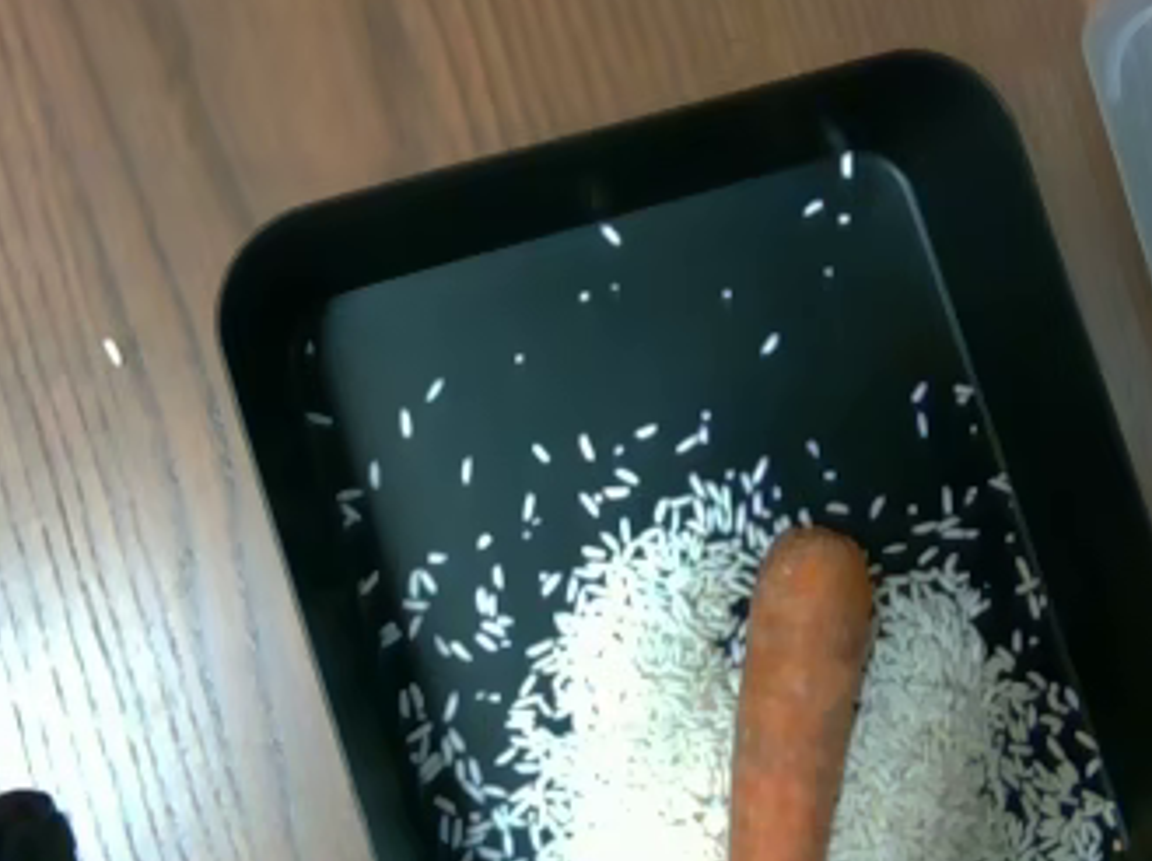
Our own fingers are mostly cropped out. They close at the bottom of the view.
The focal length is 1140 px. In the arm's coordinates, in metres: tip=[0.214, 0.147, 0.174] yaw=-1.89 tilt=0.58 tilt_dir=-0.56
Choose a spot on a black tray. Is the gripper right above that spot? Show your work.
Black tray: pixel (446, 274)
Going straight down, the gripper lands at: (476, 667)
Offset right in the picture ~ -0.010 m
Offset up in the picture ~ 0.096 m
Picture right, in the arm's axes = (cos(yaw), sin(yaw)) = (cos(-1.89), sin(-1.89)) = (-0.314, -0.949)
Picture up, in the arm's axes = (-sin(yaw), cos(yaw)) = (0.949, -0.314)
Move = offset right * picture right + offset up * picture up = -0.010 * (-0.314, -0.949) + 0.096 * (0.949, -0.314) = (0.094, -0.021) m
New position = tip + move = (0.214, 0.147) + (0.094, -0.021) = (0.308, 0.126) m
Distance to move = sqrt(0.094**2 + (-0.021)**2) = 0.096 m
Lined up (within 0.02 m)? 0.096 >= 0.02, so no
